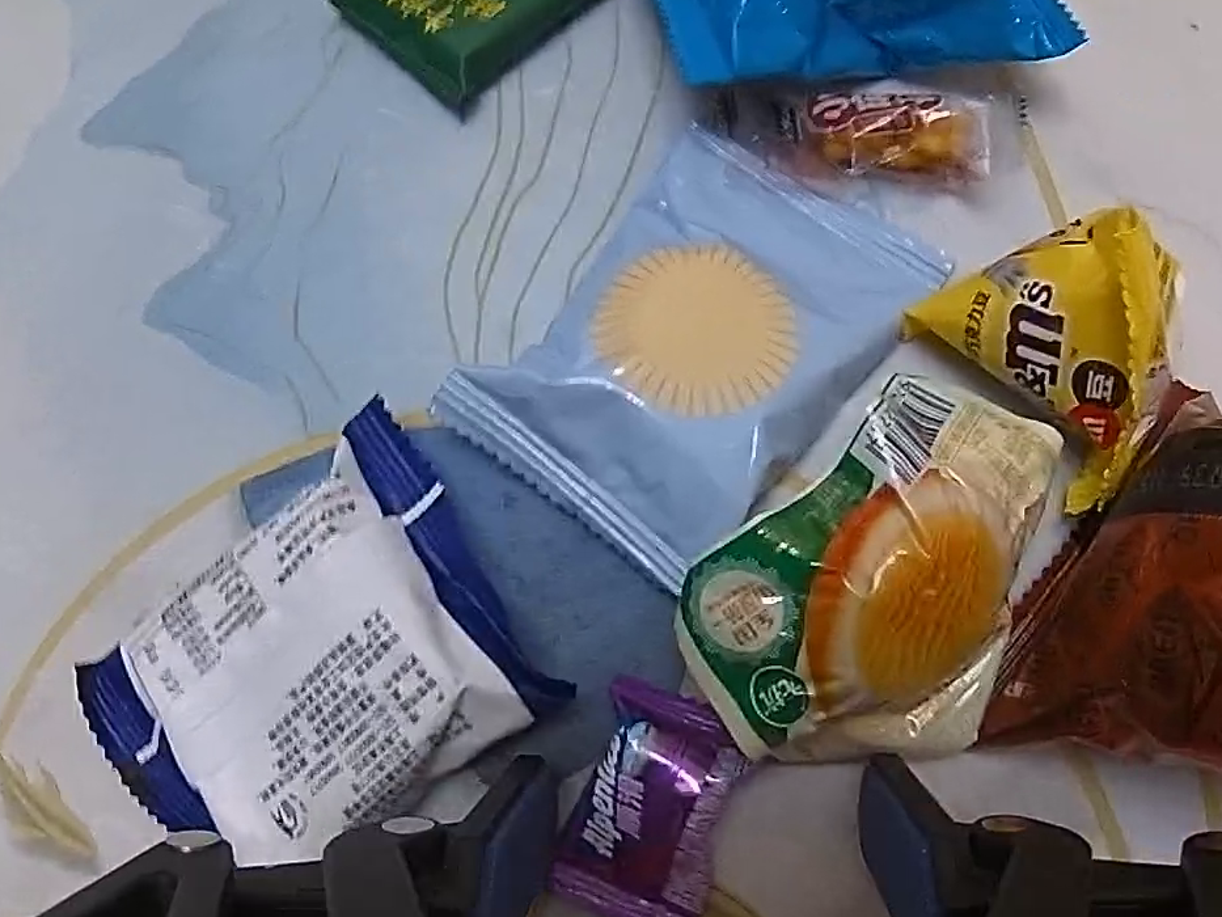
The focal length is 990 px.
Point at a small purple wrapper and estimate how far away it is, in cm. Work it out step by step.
Pixel: (635, 845)
Opposite edges: (586, 790), (713, 834)
Size in the image = √((713 − 586)² + (834 − 790)²) = 134 px
Real size ≈ 2.2 cm
Depth = focal length × real size / size in the image = 990 × 2.2 / 134 = 16.3 cm
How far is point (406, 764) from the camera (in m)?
0.153
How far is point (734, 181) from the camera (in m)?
0.188
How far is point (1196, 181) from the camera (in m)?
0.200
